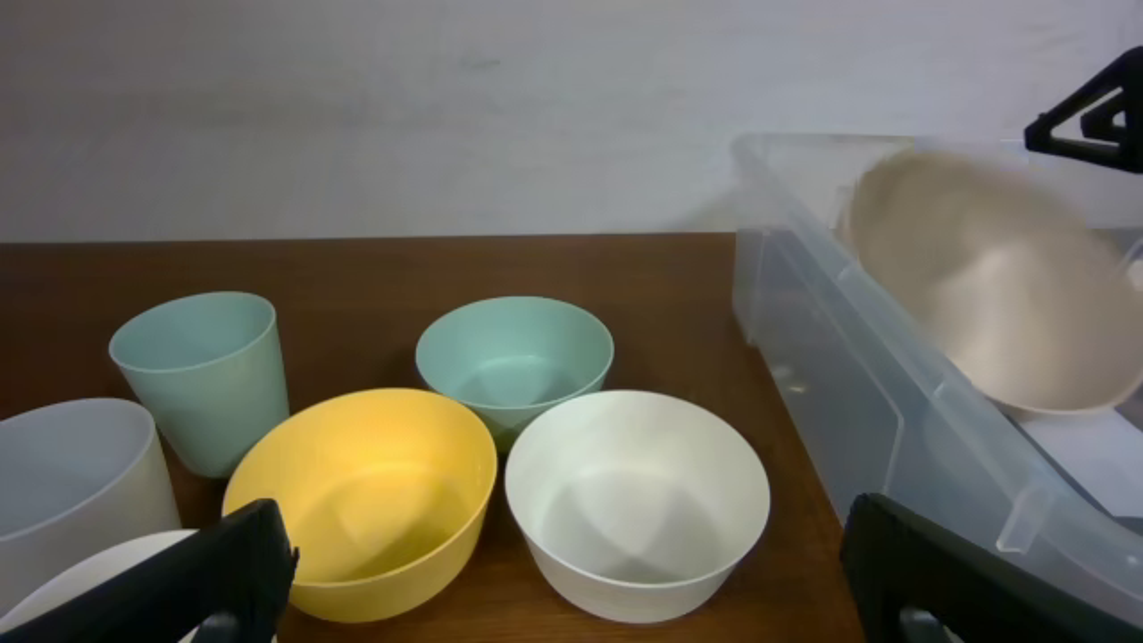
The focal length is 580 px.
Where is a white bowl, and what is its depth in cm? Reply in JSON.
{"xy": [636, 484], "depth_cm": 31.7}
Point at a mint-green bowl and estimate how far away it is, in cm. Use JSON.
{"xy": [518, 350], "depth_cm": 41.6}
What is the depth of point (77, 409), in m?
0.262
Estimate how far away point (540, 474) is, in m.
0.297
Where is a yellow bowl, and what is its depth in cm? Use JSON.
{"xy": [375, 465], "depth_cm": 32.2}
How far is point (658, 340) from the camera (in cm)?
45.1
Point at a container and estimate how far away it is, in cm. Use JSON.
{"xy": [906, 436], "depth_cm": 22.3}
